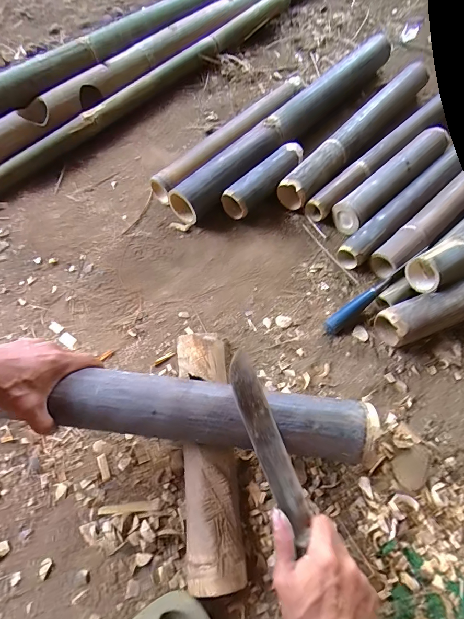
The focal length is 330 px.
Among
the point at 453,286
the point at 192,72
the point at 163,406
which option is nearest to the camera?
the point at 163,406

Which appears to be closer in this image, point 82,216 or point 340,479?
point 340,479

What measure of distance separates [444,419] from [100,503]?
1.649 ft

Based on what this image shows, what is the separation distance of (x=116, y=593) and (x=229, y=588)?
14.5cm

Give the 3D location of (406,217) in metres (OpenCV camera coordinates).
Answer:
(0.333, -0.176, 0.635)

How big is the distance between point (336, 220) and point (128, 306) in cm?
43.1

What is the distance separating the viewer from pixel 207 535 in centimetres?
39.5

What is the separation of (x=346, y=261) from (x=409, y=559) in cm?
45.2

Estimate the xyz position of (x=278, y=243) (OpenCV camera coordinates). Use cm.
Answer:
(9.2, -12.9, 65.2)

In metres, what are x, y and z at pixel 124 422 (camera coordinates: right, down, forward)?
(-0.128, 0.134, 0.397)

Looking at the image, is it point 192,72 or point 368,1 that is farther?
point 368,1

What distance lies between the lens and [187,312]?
0.572m

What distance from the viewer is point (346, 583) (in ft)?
1.033

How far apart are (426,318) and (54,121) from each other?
82.8 centimetres

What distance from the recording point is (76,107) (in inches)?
28.62

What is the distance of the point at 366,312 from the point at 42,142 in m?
0.745

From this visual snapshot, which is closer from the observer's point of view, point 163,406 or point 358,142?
point 163,406

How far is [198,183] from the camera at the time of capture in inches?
24.81

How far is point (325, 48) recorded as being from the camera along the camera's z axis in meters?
0.951

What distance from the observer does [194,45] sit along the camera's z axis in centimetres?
87.2

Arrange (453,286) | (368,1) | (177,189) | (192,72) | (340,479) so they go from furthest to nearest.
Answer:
1. (368,1)
2. (192,72)
3. (177,189)
4. (453,286)
5. (340,479)

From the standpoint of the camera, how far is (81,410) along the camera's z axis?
0.396m

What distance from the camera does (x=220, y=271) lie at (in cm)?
61.2
